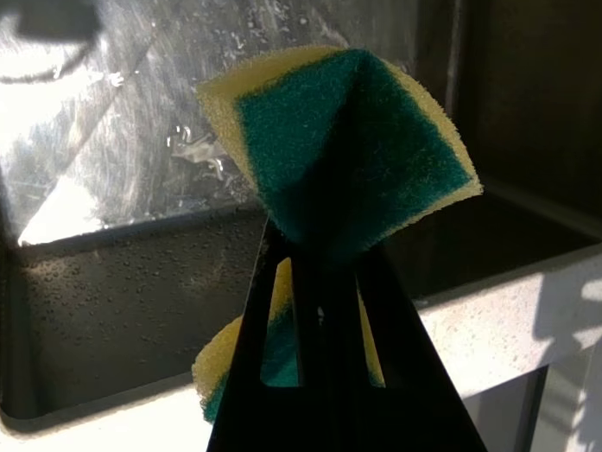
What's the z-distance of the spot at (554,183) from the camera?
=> 53.7 centimeters
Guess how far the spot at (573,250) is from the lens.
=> 48.4 centimeters
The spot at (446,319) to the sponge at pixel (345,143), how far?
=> 34.2 centimeters
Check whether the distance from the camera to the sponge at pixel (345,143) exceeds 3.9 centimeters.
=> yes
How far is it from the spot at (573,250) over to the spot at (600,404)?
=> 20.1 centimeters
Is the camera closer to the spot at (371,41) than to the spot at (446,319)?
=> no
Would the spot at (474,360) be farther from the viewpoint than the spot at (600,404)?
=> no
